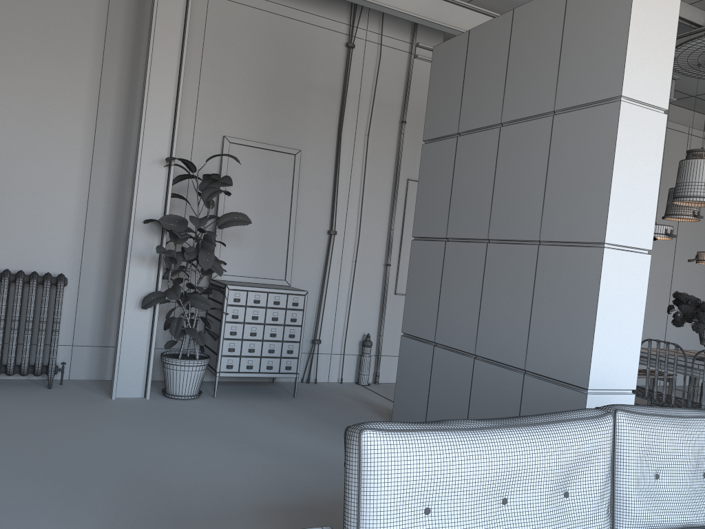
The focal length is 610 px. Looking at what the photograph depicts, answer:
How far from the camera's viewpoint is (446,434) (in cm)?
181

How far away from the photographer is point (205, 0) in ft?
19.3

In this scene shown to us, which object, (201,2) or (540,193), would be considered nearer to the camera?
(540,193)

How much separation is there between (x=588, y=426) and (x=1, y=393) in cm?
459

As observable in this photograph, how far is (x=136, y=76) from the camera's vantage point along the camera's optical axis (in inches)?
223

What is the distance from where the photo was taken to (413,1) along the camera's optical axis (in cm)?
617

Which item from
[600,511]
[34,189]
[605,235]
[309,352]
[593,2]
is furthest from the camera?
[309,352]

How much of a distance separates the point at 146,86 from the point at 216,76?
108cm

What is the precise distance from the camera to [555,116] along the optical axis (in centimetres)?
382

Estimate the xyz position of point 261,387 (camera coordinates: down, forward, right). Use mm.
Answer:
(1228, 6101, -905)

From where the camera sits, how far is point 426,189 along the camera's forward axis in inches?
200

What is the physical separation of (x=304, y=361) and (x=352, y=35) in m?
3.53

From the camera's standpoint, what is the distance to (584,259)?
3508 millimetres

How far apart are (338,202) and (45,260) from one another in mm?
2917

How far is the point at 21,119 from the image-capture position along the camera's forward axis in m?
5.28

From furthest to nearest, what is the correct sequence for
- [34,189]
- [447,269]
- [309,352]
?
[309,352], [34,189], [447,269]

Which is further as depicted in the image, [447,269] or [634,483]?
[447,269]

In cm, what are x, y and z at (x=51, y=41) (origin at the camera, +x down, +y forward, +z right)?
(-195, 534, -263)

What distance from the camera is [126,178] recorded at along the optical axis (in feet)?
18.6

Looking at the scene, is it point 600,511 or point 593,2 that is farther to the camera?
point 593,2

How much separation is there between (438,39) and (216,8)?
2586 millimetres

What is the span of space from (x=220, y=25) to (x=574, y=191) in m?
3.99

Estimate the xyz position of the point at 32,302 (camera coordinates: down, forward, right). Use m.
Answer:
(0.31, 5.09, -2.66)
